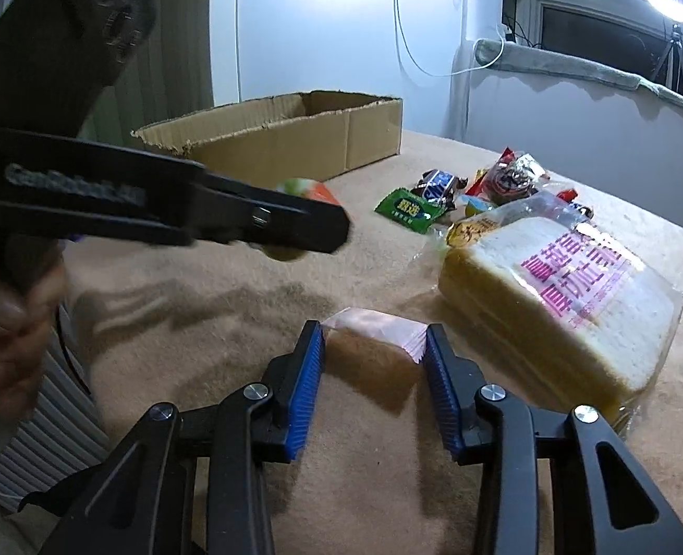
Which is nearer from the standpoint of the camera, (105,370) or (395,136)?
(105,370)

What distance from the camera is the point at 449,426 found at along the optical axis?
73 mm

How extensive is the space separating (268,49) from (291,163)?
228 mm

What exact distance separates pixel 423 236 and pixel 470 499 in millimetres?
160

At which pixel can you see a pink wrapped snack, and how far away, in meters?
(376, 332), 0.123 meters

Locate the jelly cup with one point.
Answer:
(311, 192)

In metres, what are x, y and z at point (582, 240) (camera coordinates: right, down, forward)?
(0.112, -0.015, 0.118)

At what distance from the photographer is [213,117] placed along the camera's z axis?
0.31 meters

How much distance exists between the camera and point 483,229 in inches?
5.31

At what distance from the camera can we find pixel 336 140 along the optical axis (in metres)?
0.25

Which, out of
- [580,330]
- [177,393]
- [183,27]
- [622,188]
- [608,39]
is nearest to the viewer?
[580,330]

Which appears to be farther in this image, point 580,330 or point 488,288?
point 488,288

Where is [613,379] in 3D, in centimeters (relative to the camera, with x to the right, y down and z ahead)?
(9.4, 3.9, 7.9)

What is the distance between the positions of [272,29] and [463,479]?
0.46 meters

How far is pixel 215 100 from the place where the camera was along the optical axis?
30.9cm

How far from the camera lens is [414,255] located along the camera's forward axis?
7.37 inches

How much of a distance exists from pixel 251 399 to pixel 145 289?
132 millimetres

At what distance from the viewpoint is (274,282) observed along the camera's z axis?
17.0 cm

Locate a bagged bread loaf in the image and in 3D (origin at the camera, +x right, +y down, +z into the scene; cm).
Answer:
[561, 296], at (8.4, 0.9, 10.3)

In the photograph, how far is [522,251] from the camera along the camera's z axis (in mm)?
121
